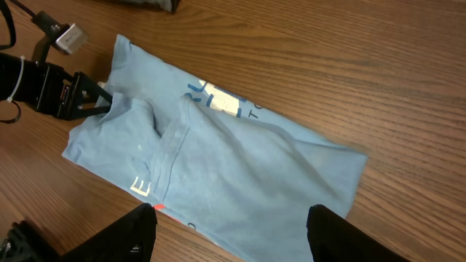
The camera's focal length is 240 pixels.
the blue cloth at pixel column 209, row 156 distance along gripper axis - 8in.
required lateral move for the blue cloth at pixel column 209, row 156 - Left.
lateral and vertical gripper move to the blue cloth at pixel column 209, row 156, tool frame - Left: 1in, then down: 4in.
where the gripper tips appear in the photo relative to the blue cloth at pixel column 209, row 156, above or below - Below.
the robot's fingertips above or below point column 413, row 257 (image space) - Above.
